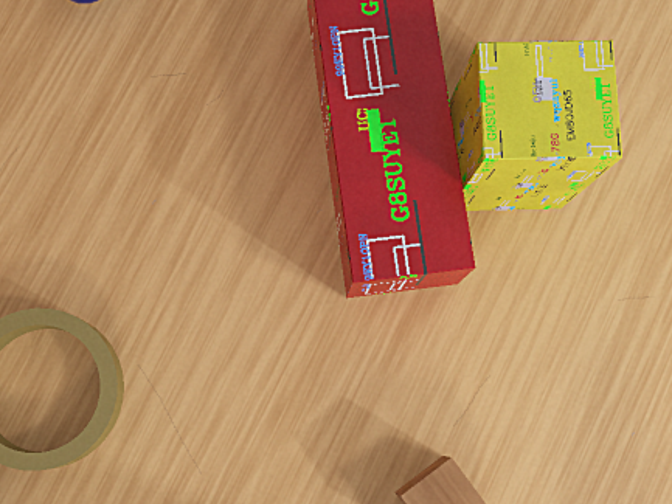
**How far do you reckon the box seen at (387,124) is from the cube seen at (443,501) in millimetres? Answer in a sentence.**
Between the box seen at (387,124) and the cube seen at (443,501), the distance is 221 millimeters.

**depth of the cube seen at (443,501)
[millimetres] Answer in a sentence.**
The distance between the camera and the cube seen at (443,501) comes out to 590 millimeters.

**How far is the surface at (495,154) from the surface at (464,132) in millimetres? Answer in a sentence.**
The estimated distance from the surface at (464,132) to the surface at (495,154) is 59 millimeters.

